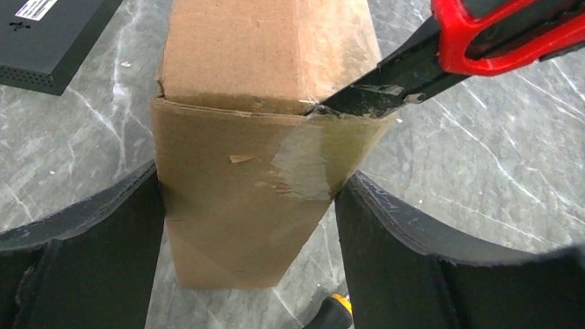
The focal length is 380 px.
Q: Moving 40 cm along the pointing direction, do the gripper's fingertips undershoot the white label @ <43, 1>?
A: No.
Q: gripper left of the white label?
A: No.
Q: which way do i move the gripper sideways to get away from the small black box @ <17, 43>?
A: Right.
